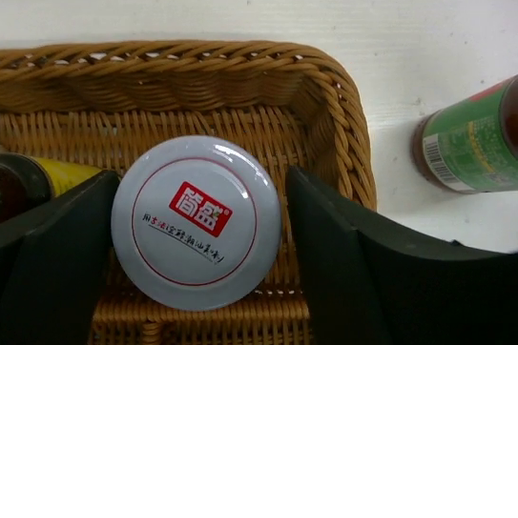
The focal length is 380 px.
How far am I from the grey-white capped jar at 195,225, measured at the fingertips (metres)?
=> Distance from the fingertips to the grey-white capped jar at 195,225: 0.022 m.
